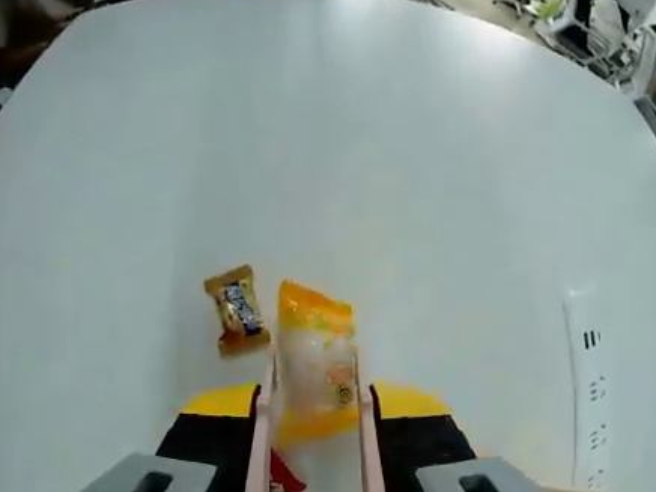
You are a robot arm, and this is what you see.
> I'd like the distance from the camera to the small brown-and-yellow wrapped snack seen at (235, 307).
6.0 inches
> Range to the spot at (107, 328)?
5.7 inches
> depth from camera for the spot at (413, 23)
12.8 inches
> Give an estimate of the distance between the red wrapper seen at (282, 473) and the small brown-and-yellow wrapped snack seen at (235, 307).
3.4 inches
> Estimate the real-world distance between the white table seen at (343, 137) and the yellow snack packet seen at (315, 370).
6.4 inches
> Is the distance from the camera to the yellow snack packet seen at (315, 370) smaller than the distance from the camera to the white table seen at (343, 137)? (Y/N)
Y
